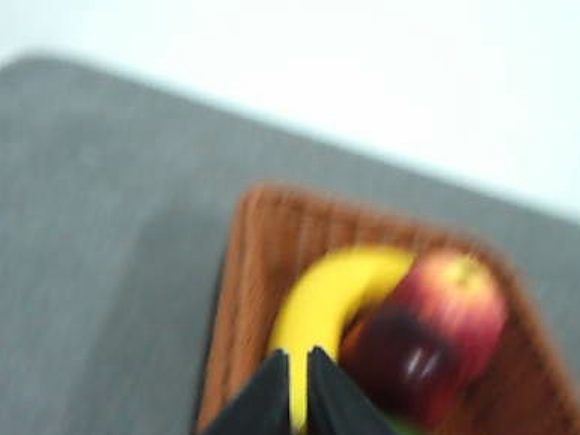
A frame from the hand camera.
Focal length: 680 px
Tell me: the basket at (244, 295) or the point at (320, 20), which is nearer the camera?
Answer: The basket at (244, 295), by the look of it.
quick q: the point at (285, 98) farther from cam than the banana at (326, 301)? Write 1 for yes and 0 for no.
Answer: 1
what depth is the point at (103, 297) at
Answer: The point at (103, 297) sits about 412 millimetres away.
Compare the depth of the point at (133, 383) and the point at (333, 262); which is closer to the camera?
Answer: Looks like the point at (133, 383).
